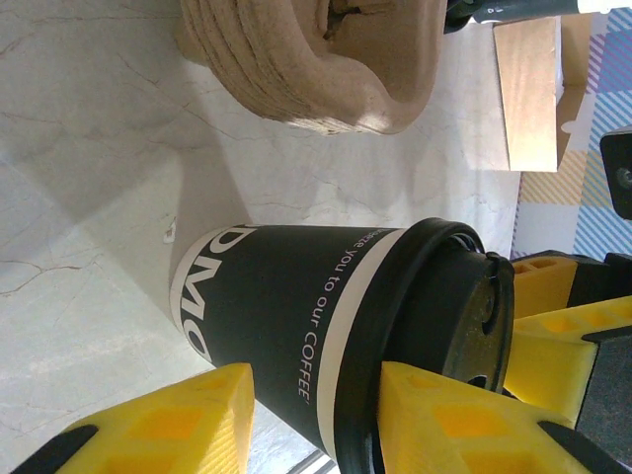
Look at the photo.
- What's the depth to the spot at pixel <343, 243>?
- Roughly 12.3 centimeters from the viewpoint.
- The spot at pixel <229, 179> closer than the spot at pixel <202, 345>? (Y/N)
- N.
- Compute the depth of the spot at pixel <30, 71> in camera coordinates.
- The camera is 12.0 centimeters from the spot at pixel <30, 71>.
- I want to know how far the spot at pixel <109, 22> is from the camera.
- Estimated at 13.5 centimeters.
- Ranking the spot at pixel <155, 193> and the spot at pixel <79, 101> by distance from the camera, which comes out farther?
- Farther: the spot at pixel <155, 193>
